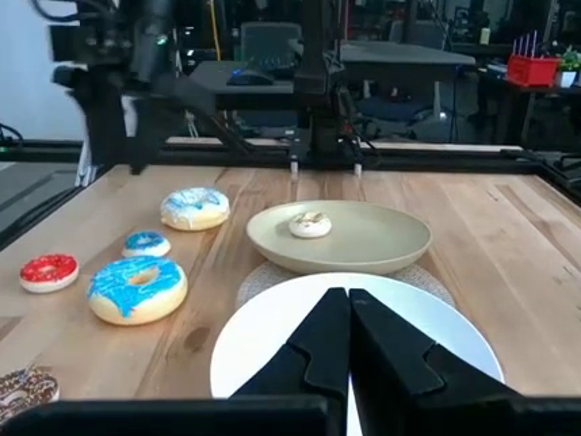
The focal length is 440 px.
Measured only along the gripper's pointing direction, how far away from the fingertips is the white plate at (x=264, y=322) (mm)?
196mm.

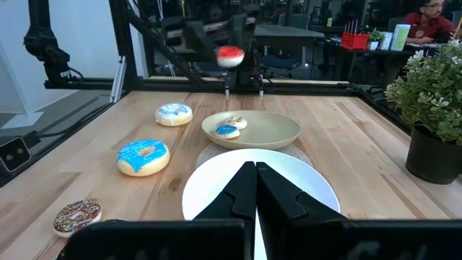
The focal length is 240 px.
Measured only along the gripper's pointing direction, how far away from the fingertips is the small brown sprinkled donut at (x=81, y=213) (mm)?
132mm.

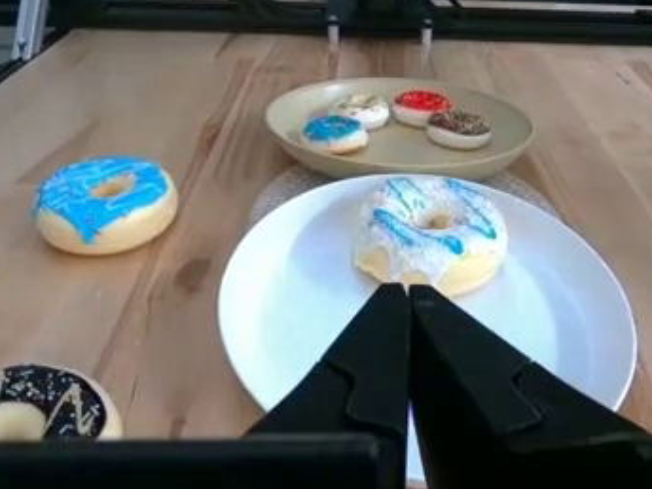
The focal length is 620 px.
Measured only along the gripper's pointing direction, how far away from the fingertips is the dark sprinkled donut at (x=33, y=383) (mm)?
105mm.

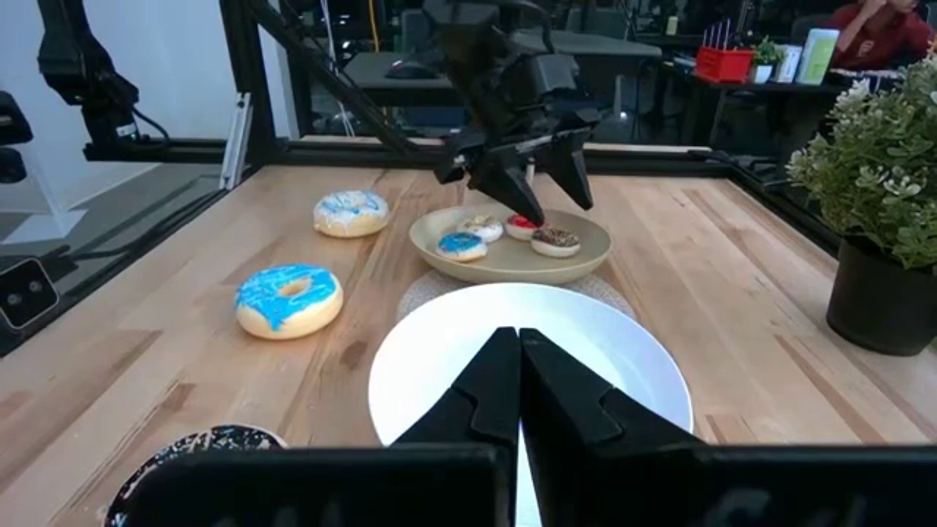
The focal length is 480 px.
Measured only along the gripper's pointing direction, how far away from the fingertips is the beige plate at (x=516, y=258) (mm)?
349mm.

